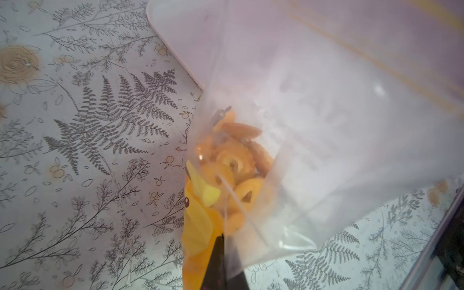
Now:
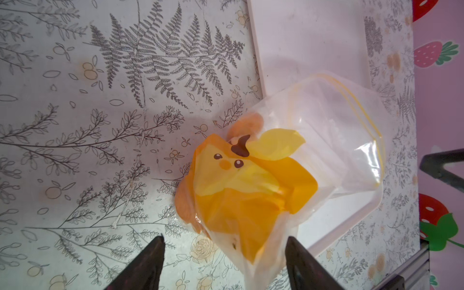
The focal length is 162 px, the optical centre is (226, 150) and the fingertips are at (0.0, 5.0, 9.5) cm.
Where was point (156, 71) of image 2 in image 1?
[108, 139]
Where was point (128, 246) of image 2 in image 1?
out of view
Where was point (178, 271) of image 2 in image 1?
out of view
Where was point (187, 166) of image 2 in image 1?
[170, 200]
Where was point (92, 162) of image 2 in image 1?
[88, 240]
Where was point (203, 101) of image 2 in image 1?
[159, 137]
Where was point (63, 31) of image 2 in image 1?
[27, 154]
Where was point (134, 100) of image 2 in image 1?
[100, 172]
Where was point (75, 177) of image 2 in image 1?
[80, 260]
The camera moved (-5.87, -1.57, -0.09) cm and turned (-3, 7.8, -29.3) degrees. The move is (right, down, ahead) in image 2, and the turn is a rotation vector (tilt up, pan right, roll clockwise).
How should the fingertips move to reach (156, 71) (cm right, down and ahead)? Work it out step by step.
Same point in image 1: (108, 139)
Lens distortion: small
With the camera's turn undone = (108, 139) rotated by (3, -7.8, 29.3) degrees = (96, 59)
Parallax in x = 96 - 156 = -60 px
Pixels from centre = 96 - 226 = -130 px
Depth = (focal length × move right - pixels from centre × move ahead) / parallax = (162 × (-5.87) - (-130) × (-0.09)) / (-60) = (-950.94 - 11.7) / (-60) = -962.64 / (-60) = 16.0 cm
Right of the camera ≈ -6.9 cm
Down from the camera ≈ -7.3 cm
From the fingertips = (right, down, depth) - fingertips = (-6.9, -7.3, 16.0) - (0.0, 5.0, 9.5) = (-6.9, -12.3, 6.5) cm
Between the fingers? no
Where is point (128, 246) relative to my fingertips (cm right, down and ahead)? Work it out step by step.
Same point in image 1: out of view, so can't triangulate
Depth ≈ 14.7 cm
Right of the camera ≈ -8.8 cm
Down from the camera ≈ 8.1 cm
From the fingertips = (right, down, depth) - fingertips = (-8.8, 8.1, 14.7) - (0.0, 5.0, 9.5) = (-8.8, 3.1, 5.2) cm
Between the fingers? no
